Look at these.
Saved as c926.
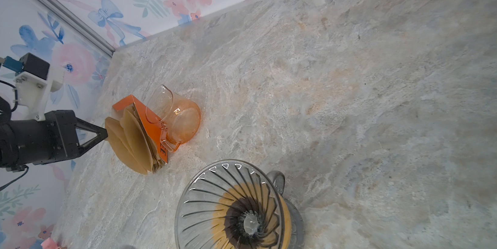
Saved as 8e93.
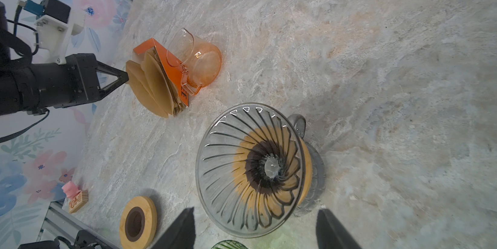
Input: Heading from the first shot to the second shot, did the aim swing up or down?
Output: Down.
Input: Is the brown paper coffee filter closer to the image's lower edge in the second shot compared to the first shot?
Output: No.
